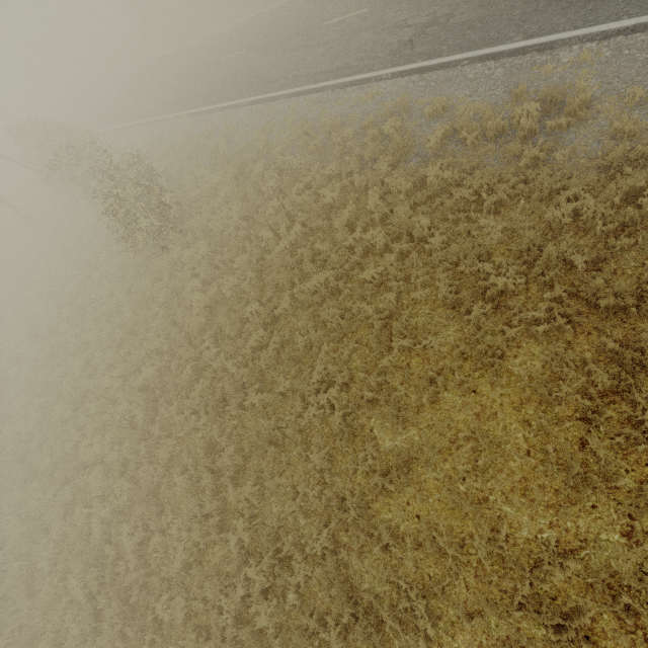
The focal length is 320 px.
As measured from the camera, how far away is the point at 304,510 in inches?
265

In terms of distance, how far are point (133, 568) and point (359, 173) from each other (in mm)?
12091

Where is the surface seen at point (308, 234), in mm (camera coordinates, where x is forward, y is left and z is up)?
(10000, 484, 2766)

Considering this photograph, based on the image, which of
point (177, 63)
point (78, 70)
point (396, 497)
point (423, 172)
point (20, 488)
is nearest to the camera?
point (396, 497)

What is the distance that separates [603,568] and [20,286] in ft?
85.8

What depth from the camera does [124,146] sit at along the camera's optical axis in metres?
21.1

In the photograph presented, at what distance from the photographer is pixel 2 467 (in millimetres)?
12609

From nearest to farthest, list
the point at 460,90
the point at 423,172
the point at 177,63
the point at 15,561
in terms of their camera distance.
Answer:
the point at 423,172, the point at 460,90, the point at 15,561, the point at 177,63

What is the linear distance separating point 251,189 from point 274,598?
11.5 m

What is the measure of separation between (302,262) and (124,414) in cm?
761

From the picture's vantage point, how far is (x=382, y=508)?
614 centimetres

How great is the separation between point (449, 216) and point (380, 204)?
6.03ft

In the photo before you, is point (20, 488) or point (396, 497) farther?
point (20, 488)

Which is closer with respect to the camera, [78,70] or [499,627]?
[499,627]

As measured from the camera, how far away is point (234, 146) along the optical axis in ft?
45.8

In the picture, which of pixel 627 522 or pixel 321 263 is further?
pixel 321 263

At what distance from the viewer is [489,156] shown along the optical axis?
7.80m

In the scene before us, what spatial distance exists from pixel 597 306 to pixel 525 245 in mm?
1672

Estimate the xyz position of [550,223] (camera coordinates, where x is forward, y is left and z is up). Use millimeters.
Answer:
(6703, -4682, 2084)

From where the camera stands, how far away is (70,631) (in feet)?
25.6

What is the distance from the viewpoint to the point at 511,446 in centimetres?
543

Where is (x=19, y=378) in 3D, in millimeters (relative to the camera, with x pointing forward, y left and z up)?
(14891, 13983, -2490)

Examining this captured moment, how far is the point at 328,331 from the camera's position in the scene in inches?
326
